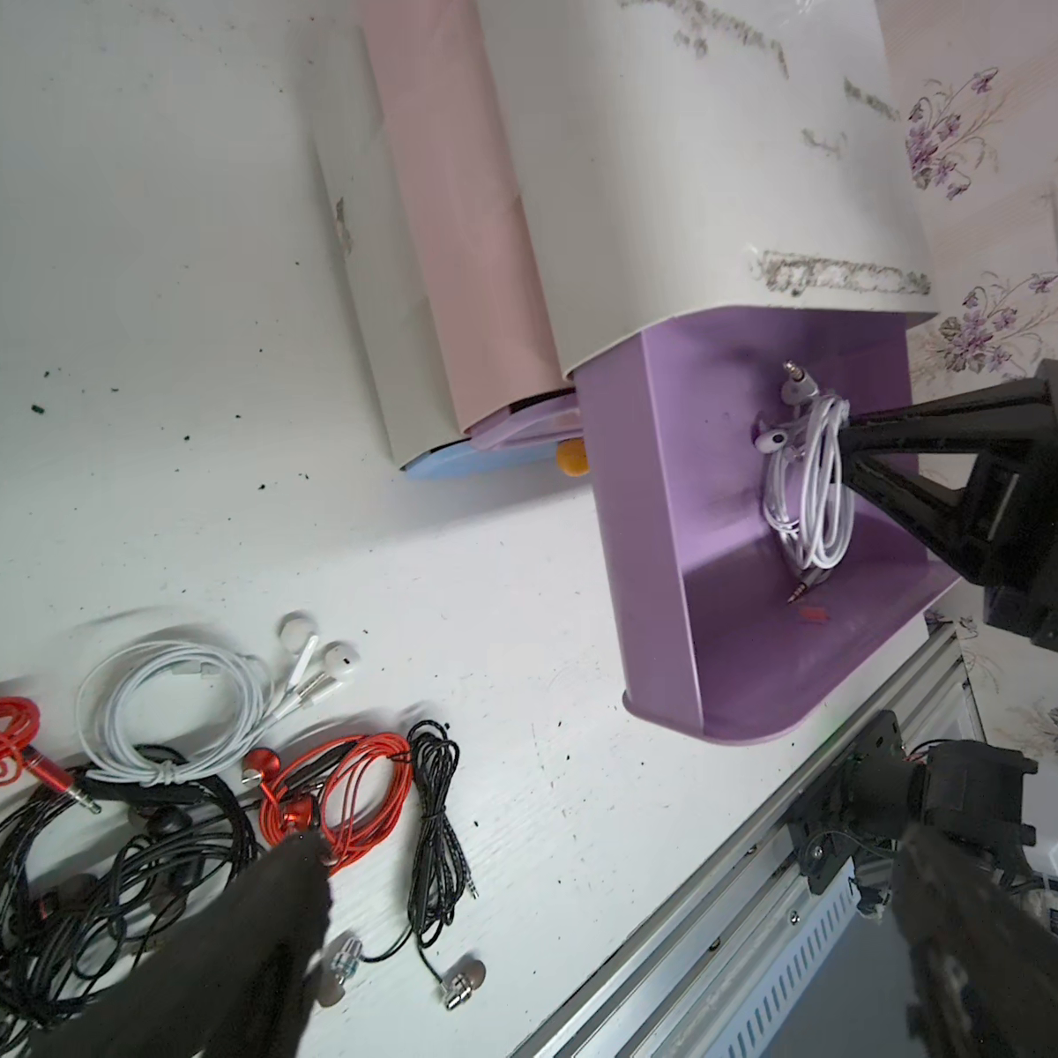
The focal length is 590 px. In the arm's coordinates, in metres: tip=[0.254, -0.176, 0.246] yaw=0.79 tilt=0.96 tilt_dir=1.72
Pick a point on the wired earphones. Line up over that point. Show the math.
Wired earphones: at (811, 494)
Going straight down, the gripper lands at: (277, 743)
Error right in the image ≈ 0.182 m
Error up in the image ≈ 0.106 m
Image right, in the arm's axes = (cos(yaw), sin(yaw)) = (cos(0.79), sin(0.79)) = (0.704, 0.710)
Image up, in the arm's axes = (-sin(yaw), cos(yaw)) = (-0.710, 0.704)
Move = error right × image right + error up × image up = 0.182 × (0.704, 0.710) + 0.106 × (-0.710, 0.704) = (0.053, 0.204) m
Goal = tip + move = (0.254, -0.176) + (0.053, 0.204) = (0.307, 0.028) m
Distance to move = √(0.053² + 0.204²) = 0.211 m
Lined up before moving (within 0.02 m)? 0.211 ≥ 0.02, so no
